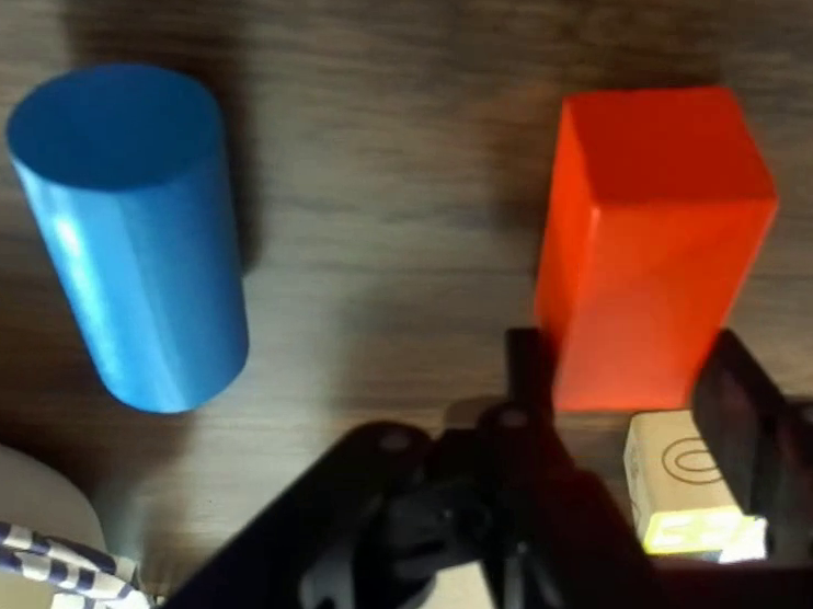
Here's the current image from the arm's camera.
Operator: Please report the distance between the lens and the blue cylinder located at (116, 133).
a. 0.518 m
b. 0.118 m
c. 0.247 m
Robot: b. 0.118 m
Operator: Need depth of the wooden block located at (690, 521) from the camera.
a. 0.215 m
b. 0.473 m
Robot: a. 0.215 m
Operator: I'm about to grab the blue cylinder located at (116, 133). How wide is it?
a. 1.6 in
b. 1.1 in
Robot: b. 1.1 in
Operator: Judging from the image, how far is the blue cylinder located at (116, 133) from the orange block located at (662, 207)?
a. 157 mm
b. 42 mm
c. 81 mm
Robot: c. 81 mm
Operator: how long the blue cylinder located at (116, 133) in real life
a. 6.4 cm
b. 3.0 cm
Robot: a. 6.4 cm
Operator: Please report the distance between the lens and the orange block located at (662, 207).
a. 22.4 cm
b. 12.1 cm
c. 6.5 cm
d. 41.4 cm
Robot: b. 12.1 cm
